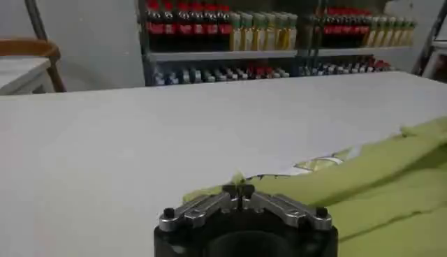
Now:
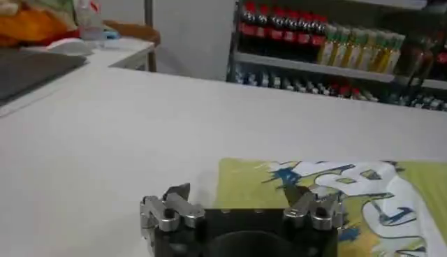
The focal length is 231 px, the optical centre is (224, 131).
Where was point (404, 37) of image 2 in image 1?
[296, 16]
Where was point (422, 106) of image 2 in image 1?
[323, 73]
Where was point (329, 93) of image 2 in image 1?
[248, 77]
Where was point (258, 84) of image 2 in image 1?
[179, 82]
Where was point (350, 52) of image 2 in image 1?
[257, 36]
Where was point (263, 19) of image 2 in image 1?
[169, 15]
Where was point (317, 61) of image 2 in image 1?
[230, 49]
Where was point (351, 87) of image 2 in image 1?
[265, 67]
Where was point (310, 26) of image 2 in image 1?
[216, 16]
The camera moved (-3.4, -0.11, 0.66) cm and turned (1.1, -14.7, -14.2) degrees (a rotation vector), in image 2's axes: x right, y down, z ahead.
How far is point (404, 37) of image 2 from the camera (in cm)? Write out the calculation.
Same point in image 1: (296, 16)
Lens distortion: small
Without the rotation = (296, 16) rotated by (-1.1, 14.7, 14.2) degrees = (398, 37)
Shift in x = 398 - 404 = -6 px, too small to triangulate
Depth by eye ≈ 118.7 cm
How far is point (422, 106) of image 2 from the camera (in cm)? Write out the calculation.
Same point in image 1: (323, 73)
Lens distortion: small
Without the rotation = (323, 73) rotated by (-1.1, 14.7, 14.2) degrees = (416, 107)
Shift in x = 416 - 422 = -6 px, too small to triangulate
Depth by eye ≈ 136.0 cm
